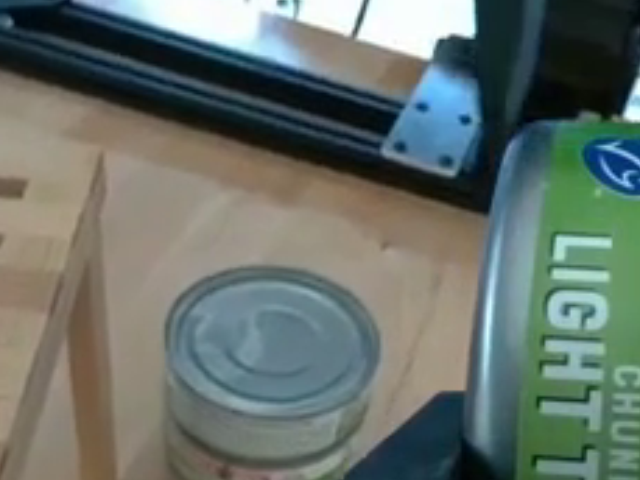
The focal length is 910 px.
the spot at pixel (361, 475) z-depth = 8.0 cm
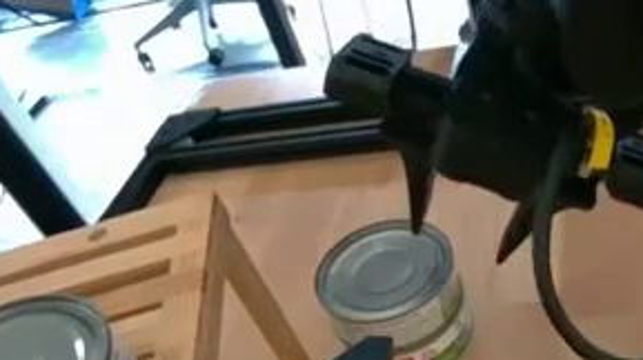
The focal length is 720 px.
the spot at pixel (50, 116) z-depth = 317.1 cm
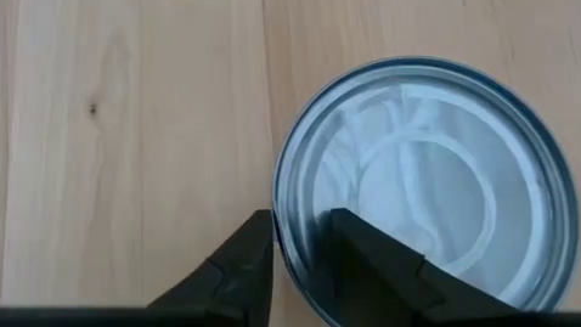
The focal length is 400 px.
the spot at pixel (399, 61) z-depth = 11.6 cm
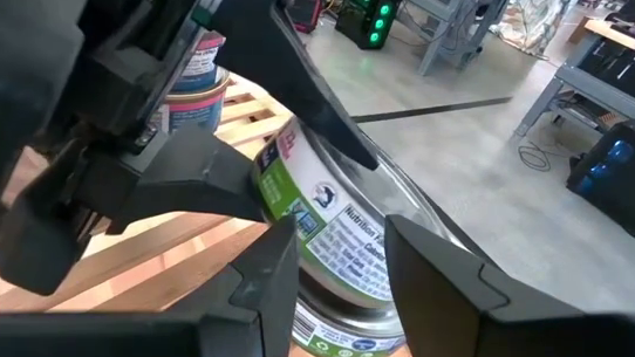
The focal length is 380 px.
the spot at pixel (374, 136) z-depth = 234.5 cm
